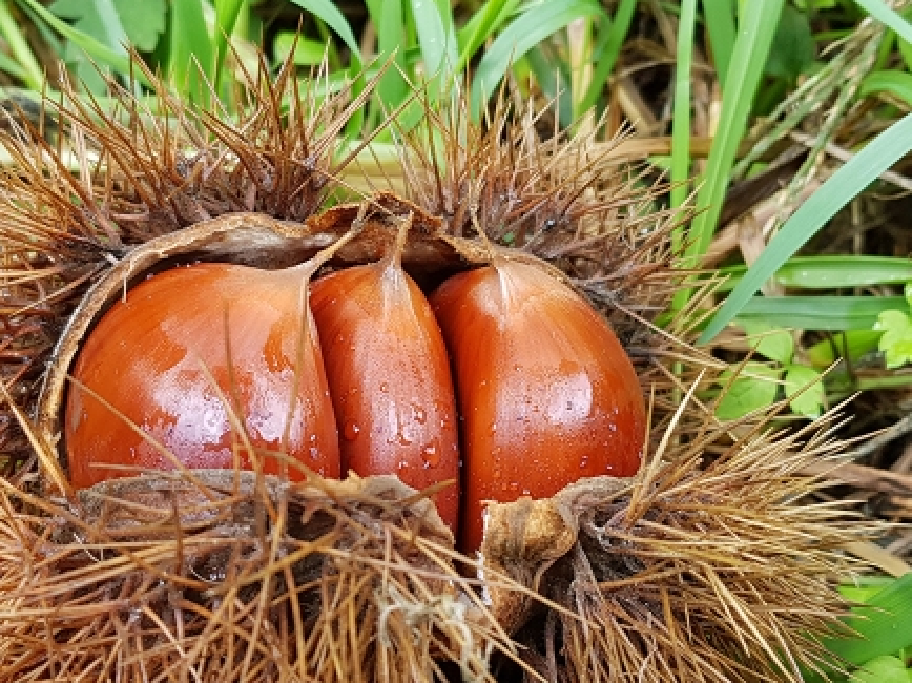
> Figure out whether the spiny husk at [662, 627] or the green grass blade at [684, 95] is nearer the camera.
The spiny husk.
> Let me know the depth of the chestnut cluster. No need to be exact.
175mm.
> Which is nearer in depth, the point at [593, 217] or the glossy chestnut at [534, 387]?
The glossy chestnut at [534, 387].
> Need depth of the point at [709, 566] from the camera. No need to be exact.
171mm.
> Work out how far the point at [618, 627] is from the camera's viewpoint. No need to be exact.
171mm.
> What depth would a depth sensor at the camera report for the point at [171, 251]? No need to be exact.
188mm.
